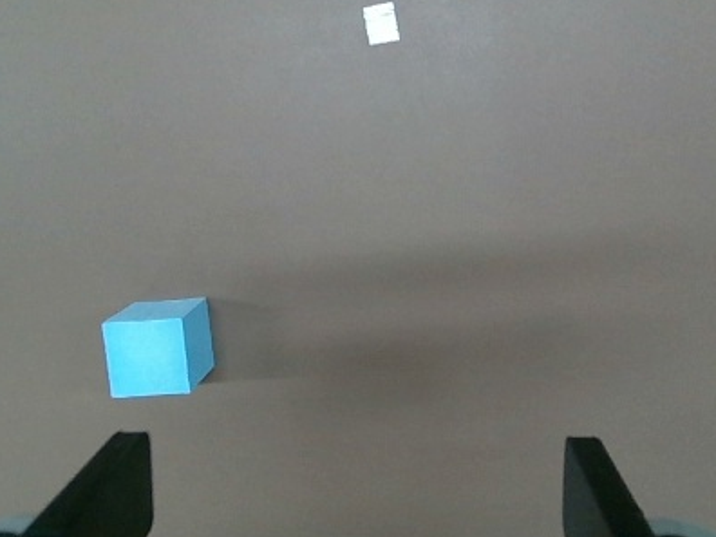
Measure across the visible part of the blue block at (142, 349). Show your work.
True span: about 8.1 cm
Endpoints: (105, 352), (212, 344)
Span in the image = sqrt((212 - 105)^2 + (352 - 344)^2) = 107 px
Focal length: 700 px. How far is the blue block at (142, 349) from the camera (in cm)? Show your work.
Depth = focal length * true span / span in the image = 700 * 8.1 / 107 = 53.0 cm
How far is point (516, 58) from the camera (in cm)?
54.3
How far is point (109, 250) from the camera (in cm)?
57.7
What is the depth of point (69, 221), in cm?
57.5
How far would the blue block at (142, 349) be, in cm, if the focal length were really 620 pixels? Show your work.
Depth = focal length * true span / span in the image = 620 * 8.1 / 107 = 46.9 cm
